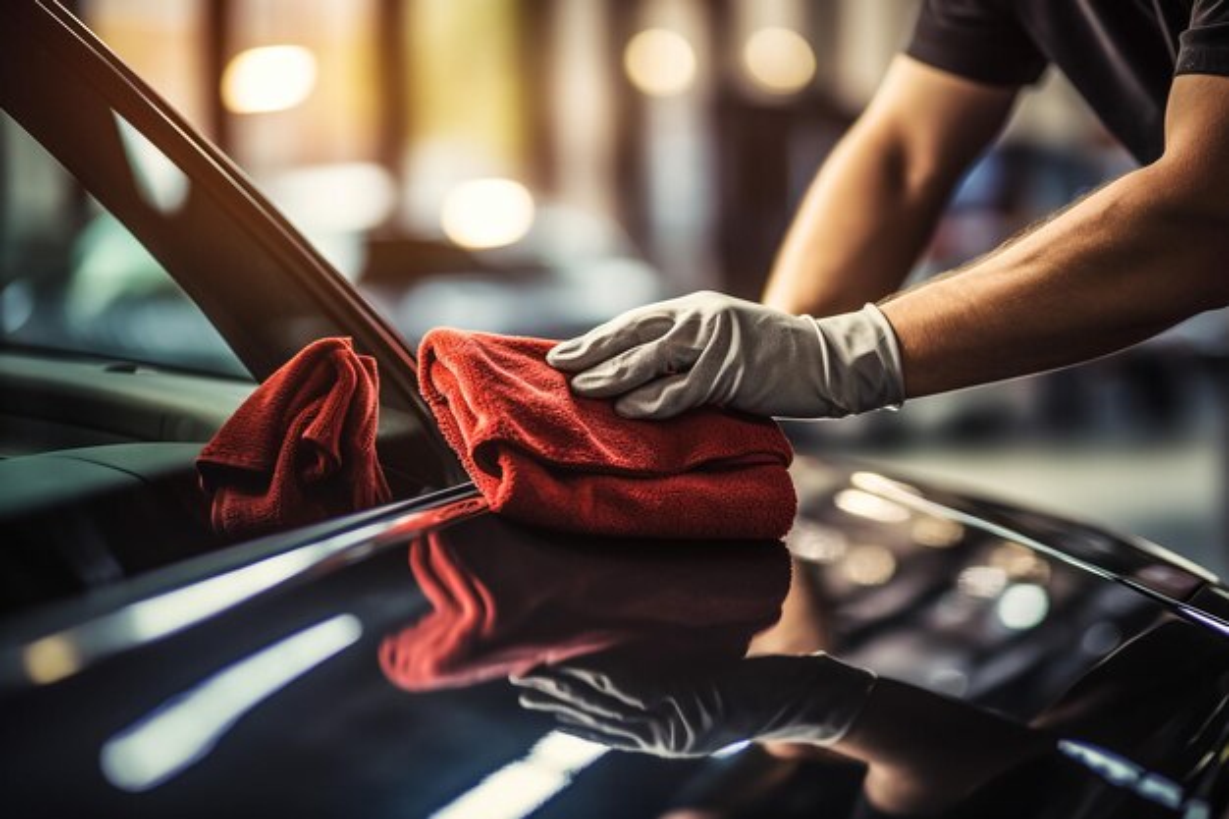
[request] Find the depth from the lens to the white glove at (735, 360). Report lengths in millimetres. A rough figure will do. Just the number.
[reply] 1186
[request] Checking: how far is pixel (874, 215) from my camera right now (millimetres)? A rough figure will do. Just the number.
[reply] 1672
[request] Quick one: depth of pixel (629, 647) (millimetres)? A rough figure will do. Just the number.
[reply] 1001
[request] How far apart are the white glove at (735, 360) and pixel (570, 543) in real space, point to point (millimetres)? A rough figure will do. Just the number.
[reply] 157
